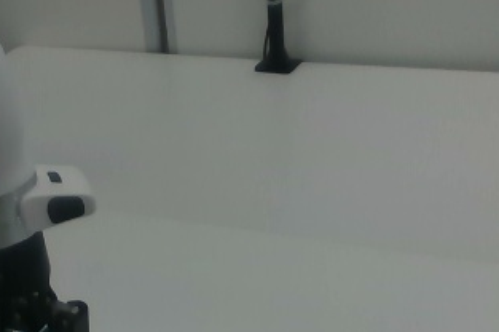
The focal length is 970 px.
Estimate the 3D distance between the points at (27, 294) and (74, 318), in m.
0.046
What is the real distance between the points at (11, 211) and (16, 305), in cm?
11.0
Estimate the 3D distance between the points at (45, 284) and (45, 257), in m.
0.024
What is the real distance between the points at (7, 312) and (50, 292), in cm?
4.7
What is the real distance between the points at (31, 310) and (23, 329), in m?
0.022
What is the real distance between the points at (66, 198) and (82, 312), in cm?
10.7
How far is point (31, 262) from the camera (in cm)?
82.9
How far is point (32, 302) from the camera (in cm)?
85.2
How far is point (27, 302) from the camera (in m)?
0.855
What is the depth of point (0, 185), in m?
0.776
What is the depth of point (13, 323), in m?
0.880
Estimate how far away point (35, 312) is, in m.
0.857
